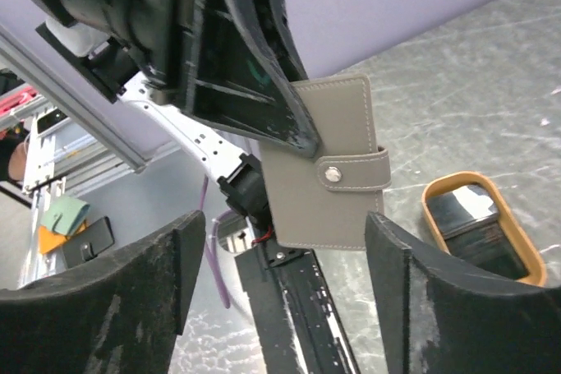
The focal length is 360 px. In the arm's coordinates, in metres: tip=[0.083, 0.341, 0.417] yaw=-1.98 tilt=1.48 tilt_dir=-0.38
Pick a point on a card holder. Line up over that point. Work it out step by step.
Card holder: at (324, 188)
Going straight down, the gripper lands at: (379, 358)
Offset right in the image ≈ 0.007 m (measured parallel to the ground, though from here the point appears left of the landing spot)
Offset up in the image ≈ 0.044 m
Image right, in the arm's axes = (cos(yaw), sin(yaw)) = (cos(-1.98), sin(-1.98)) = (-0.398, -0.917)
Image up, in the arm's axes = (-sin(yaw), cos(yaw)) = (0.917, -0.398)
Move = offset right × image right + offset up × image up = 0.007 × (-0.398, -0.917) + 0.044 × (0.917, -0.398) = (0.038, -0.024) m
Goal = tip + move = (0.083, 0.341) + (0.038, -0.024) = (0.121, 0.317) m
Length of the move = √(0.038² + (-0.024)²) = 0.045 m
Lined up to begin with (within 0.02 m)? 0.045 ≥ 0.02, so no
